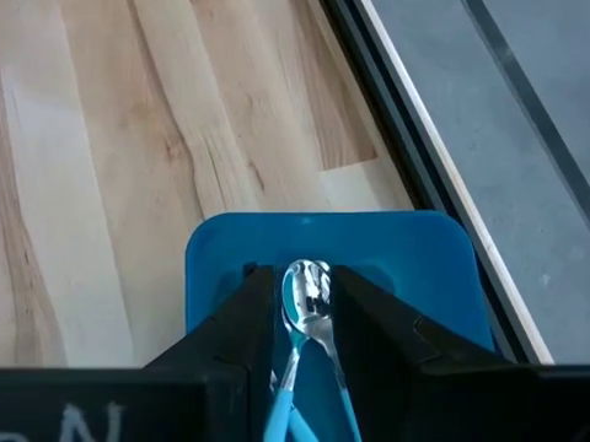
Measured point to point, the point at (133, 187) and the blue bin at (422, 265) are 6.6 inches apart.
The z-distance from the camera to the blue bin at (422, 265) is 7.7 inches.
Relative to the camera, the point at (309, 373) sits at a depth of 8.4 inches.
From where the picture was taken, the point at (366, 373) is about 3.2 inches away.
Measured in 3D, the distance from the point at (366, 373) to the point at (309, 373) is 5.6 inches.
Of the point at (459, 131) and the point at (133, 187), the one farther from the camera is the point at (459, 131).
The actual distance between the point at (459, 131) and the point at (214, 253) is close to 52.3 inches.
